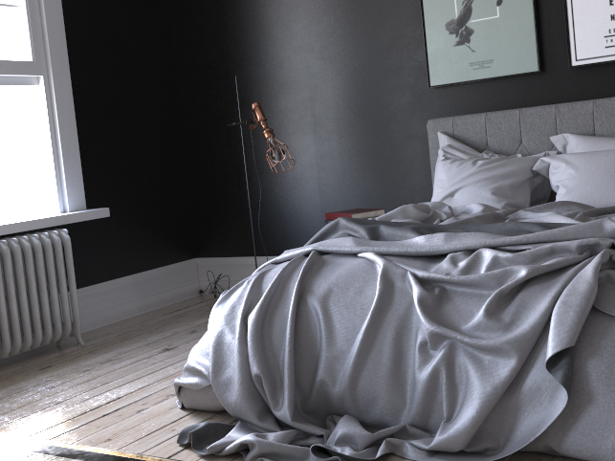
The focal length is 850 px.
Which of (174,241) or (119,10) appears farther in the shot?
(174,241)

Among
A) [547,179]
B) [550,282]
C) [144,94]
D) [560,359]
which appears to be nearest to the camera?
[560,359]

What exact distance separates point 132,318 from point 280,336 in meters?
3.25

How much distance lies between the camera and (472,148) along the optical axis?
5.90m

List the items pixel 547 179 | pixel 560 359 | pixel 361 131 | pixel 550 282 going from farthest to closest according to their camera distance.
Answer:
1. pixel 361 131
2. pixel 547 179
3. pixel 550 282
4. pixel 560 359

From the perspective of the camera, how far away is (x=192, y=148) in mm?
7332

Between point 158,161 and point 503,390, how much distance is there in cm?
458

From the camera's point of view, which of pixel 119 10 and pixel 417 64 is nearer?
pixel 417 64

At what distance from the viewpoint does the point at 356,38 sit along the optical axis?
641 centimetres

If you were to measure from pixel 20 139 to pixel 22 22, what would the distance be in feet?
2.96

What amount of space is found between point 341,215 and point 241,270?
1629 mm

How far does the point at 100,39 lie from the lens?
6538 millimetres

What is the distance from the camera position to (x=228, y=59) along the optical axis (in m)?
7.02

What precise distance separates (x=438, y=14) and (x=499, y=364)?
3.51 m

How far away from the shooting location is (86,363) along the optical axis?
205 inches

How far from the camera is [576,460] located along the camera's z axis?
10.1 ft

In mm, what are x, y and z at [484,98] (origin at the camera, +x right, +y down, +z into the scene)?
(1224, -922, 5991)

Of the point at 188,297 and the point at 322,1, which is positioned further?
the point at 188,297

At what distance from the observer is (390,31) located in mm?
6267

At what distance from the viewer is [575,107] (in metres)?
5.55

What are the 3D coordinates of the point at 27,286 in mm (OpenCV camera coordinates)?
(-1877, 376, 5567)

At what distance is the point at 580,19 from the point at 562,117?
0.63 m

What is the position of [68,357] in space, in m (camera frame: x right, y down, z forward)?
(-1.56, 0.83, 5.46)
